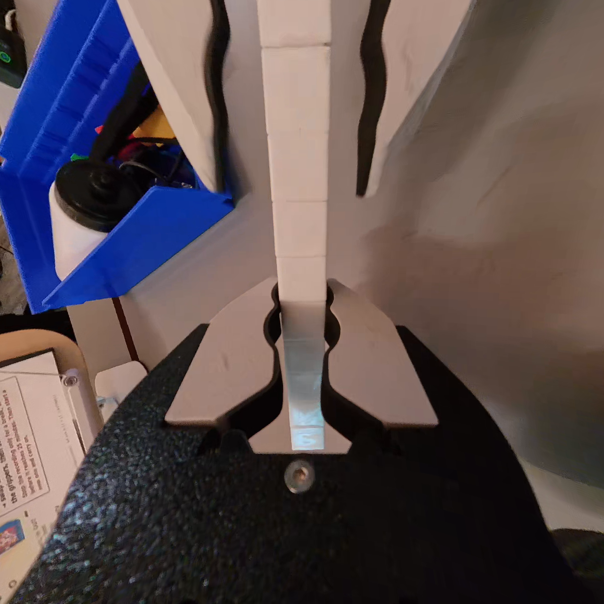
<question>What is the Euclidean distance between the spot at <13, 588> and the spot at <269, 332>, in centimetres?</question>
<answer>38.3 cm</answer>
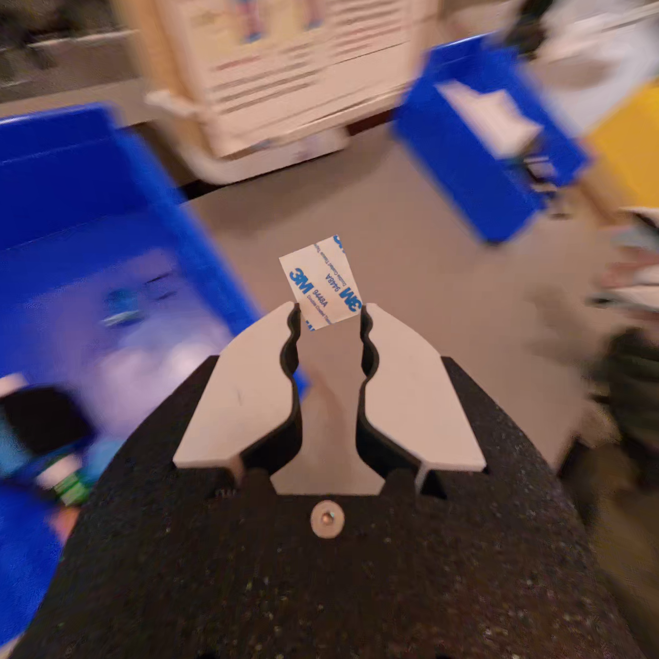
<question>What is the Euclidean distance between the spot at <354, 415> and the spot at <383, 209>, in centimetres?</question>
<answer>30.6 cm</answer>
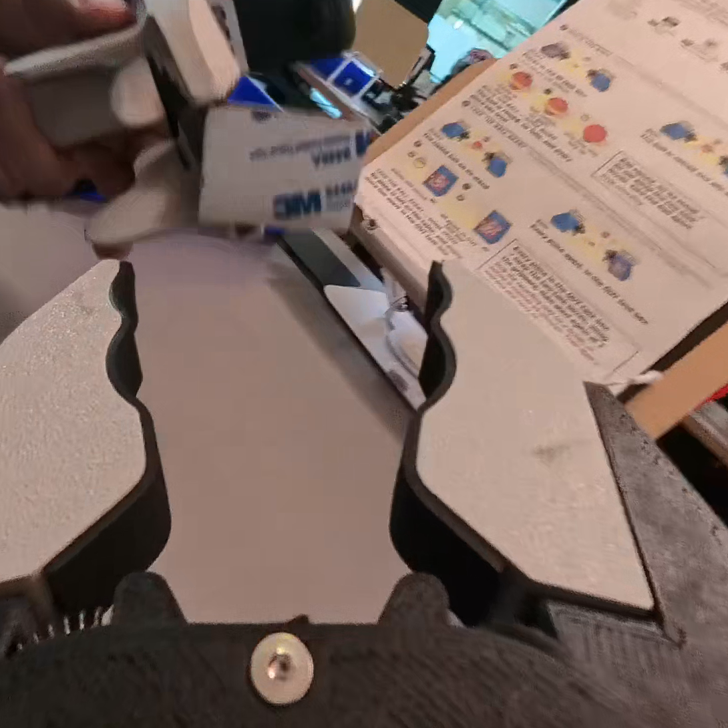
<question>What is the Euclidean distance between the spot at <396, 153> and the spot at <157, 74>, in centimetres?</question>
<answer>35.5 cm</answer>
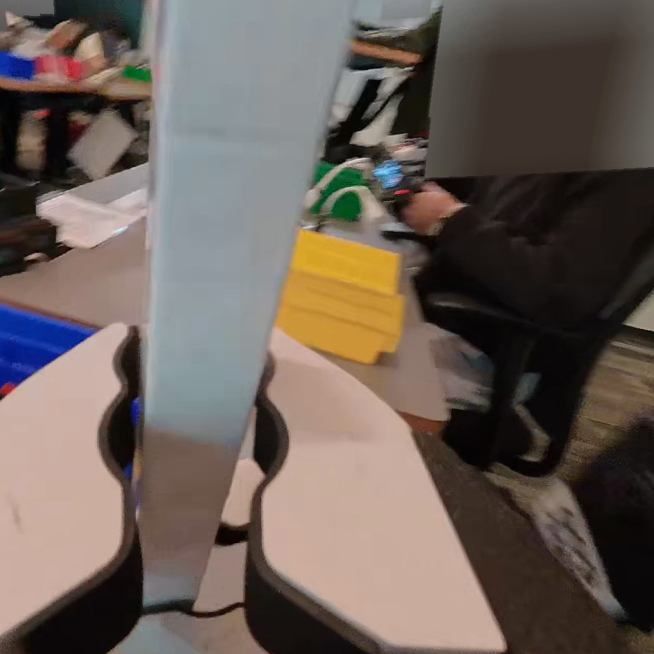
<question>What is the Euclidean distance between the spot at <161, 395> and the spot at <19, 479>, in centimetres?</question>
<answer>3.1 cm</answer>
